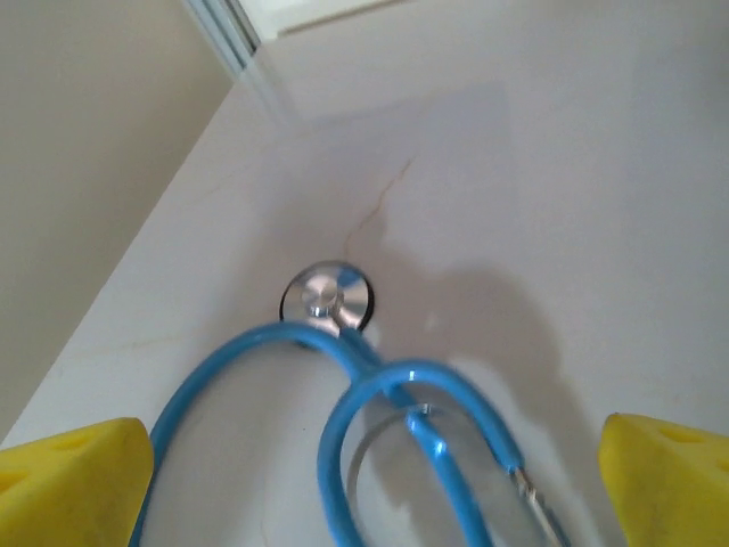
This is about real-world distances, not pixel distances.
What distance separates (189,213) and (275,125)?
9.9cm

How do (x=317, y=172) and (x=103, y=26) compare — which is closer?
(x=317, y=172)

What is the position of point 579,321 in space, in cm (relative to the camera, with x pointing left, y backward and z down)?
(-8.2, -17.1, 1.9)

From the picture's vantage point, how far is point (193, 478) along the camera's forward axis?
191 mm

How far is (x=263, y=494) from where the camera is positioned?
175mm

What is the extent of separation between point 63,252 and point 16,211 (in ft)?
0.131

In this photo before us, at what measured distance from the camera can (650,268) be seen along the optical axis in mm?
173

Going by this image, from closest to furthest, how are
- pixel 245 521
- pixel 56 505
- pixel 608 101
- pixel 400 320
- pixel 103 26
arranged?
pixel 56 505
pixel 245 521
pixel 400 320
pixel 608 101
pixel 103 26

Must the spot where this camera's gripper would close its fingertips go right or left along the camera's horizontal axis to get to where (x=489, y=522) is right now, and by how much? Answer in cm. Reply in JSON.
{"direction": "right", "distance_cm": 3.7}

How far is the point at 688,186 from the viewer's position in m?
0.190

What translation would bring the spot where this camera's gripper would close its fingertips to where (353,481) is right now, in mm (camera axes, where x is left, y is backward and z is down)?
(6, -67, 40)

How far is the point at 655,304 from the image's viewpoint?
0.539 feet

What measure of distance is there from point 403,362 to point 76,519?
0.113 m

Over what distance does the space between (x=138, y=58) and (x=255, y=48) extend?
15.2 cm

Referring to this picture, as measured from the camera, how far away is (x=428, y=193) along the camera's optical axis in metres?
0.247

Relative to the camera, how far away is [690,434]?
0.079 metres

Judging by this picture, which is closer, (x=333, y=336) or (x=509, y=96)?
(x=333, y=336)

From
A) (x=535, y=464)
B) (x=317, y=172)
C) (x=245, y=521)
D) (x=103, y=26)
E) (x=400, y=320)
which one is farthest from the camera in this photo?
(x=103, y=26)

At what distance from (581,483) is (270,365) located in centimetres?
13.5

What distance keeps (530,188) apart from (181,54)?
388 mm

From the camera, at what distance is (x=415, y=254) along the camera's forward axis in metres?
0.222

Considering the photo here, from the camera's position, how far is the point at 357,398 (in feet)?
0.542

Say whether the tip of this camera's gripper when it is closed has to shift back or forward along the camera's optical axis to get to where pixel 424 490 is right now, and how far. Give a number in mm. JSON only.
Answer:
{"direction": "forward", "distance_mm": 58}

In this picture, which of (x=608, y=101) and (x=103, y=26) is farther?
(x=103, y=26)

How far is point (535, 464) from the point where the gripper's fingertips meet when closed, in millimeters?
82

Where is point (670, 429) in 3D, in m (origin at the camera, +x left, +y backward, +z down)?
(-0.057, -0.082, 0.029)

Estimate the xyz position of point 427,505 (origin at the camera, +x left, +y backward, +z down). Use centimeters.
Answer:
(-2.1, -14.8, 7.7)
